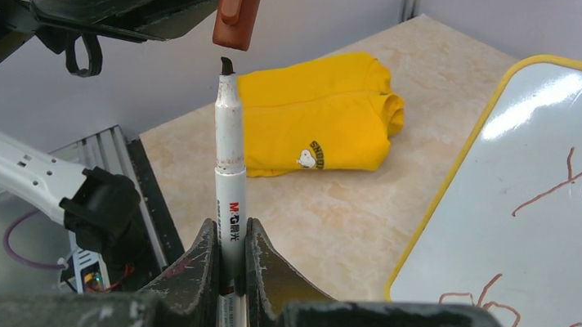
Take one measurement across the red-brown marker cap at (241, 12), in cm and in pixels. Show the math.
Physical span ~ 1.1 cm
Edges: (217, 8), (256, 15)
Span in the image = sqrt((256 - 217)**2 + (15 - 8)**2) = 40 px
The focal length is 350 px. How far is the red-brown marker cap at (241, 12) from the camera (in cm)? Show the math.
Distance = focal length * physical span / span in the image = 350 * 1.1 / 40 = 9.6 cm
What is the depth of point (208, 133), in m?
0.669
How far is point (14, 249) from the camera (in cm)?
55.9
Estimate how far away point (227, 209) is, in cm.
11.5
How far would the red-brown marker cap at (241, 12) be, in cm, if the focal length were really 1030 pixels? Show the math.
Distance = focal length * physical span / span in the image = 1030 * 1.1 / 40 = 28.3 cm
